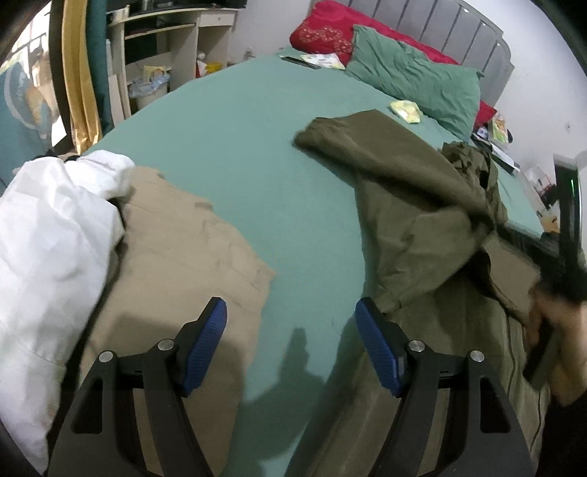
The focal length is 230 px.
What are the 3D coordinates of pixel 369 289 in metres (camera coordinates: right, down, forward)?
(0.078, 0.049, 0.210)

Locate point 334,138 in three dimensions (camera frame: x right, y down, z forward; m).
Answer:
(0.057, -0.130, 0.268)

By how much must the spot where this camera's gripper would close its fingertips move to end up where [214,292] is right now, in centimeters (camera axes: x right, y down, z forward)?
(-4.6, -0.2, 0.1)

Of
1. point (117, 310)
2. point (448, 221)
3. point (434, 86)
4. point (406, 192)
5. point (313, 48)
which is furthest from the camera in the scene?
point (313, 48)

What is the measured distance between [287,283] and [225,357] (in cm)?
9.0

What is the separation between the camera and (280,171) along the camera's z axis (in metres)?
0.277

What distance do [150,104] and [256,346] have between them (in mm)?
469

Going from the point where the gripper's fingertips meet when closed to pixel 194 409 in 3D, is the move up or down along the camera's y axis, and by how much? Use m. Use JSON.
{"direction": "down", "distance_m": 0.064}

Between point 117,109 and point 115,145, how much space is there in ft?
3.257

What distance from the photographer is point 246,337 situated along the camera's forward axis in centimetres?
13.8

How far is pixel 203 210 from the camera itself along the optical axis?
165 mm

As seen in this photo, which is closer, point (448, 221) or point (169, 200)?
point (169, 200)

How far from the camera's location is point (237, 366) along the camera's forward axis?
12.8cm

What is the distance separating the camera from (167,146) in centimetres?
26.7

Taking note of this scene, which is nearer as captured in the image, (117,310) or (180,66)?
(117,310)

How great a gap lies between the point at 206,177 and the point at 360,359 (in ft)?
0.817

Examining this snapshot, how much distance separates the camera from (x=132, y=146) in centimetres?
25.5

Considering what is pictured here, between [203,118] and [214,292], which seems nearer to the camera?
[214,292]

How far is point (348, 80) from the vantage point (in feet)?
2.266

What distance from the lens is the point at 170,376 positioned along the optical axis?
5.6 centimetres

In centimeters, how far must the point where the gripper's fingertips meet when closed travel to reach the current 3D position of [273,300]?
5.8

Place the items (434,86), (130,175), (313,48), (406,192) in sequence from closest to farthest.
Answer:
(130,175) < (406,192) < (434,86) < (313,48)

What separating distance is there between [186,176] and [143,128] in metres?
0.166

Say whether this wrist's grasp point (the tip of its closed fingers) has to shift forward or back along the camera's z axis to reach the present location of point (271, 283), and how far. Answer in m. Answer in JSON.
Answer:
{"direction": "forward", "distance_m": 0.063}

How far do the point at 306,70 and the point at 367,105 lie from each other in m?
0.297

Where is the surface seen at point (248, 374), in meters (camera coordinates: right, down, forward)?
(-0.031, 0.100, 0.146)

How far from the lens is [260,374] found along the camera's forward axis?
0.147 metres
